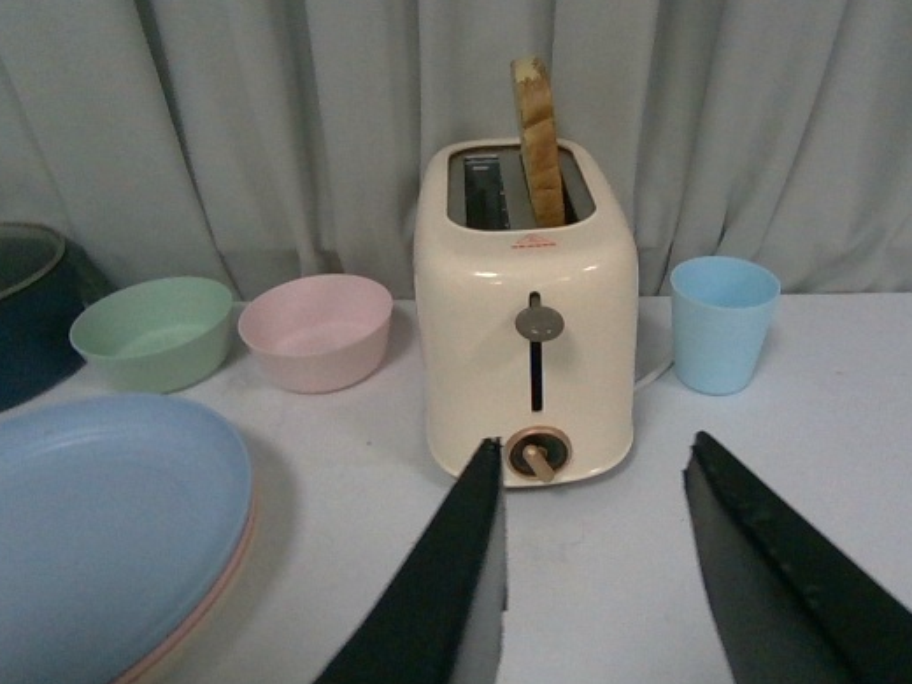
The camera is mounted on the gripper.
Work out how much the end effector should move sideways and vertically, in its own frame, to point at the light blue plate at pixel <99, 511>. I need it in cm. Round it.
left 26 centimetres / down 26 centimetres
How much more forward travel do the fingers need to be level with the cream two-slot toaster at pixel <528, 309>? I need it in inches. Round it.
9 inches
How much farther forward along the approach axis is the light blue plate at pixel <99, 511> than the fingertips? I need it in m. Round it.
0.23 metres
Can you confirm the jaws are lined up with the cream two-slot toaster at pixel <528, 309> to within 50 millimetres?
no
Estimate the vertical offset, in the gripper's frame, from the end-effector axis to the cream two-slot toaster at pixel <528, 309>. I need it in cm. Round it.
down 12 centimetres
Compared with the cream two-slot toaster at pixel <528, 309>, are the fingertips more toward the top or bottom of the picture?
bottom
